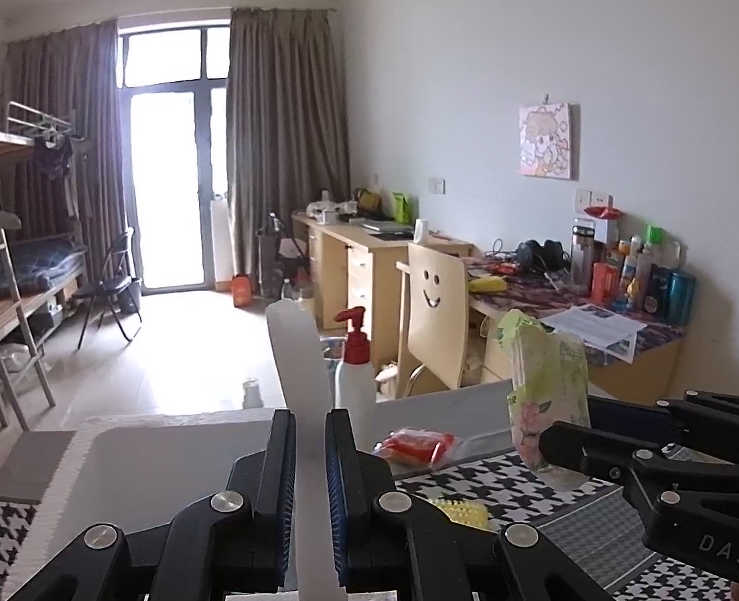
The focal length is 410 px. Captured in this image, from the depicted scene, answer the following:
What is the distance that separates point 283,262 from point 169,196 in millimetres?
1371

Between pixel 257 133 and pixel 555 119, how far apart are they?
9.103 feet

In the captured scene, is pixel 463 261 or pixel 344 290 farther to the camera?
pixel 344 290

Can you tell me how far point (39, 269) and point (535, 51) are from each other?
3.351 metres

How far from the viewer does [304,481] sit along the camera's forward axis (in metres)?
0.116

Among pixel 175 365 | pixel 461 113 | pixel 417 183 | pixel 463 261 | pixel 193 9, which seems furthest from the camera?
pixel 193 9

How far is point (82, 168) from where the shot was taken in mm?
2790

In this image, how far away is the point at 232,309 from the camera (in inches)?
128.98

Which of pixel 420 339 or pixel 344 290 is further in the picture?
pixel 344 290

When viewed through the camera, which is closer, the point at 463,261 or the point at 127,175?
the point at 463,261

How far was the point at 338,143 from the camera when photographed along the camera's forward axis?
370.3 cm

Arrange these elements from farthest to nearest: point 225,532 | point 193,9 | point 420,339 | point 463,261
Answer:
point 193,9 → point 420,339 → point 463,261 → point 225,532

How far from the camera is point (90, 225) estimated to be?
2999mm

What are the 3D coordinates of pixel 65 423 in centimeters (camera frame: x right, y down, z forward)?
(-145.5, 59.8, 153.8)

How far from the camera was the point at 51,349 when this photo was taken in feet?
7.492

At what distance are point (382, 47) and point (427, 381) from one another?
2514 millimetres

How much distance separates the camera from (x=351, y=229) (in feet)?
8.310

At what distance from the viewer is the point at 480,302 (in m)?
1.117

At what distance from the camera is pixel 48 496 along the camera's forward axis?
0.522 feet

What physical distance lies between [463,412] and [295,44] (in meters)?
3.834

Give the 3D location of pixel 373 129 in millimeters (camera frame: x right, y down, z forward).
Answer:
(64, -1372, 3143)

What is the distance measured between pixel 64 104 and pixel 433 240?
11.054 ft

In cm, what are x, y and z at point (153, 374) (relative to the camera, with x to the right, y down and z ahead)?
(-123.7, 42.8, 212.7)
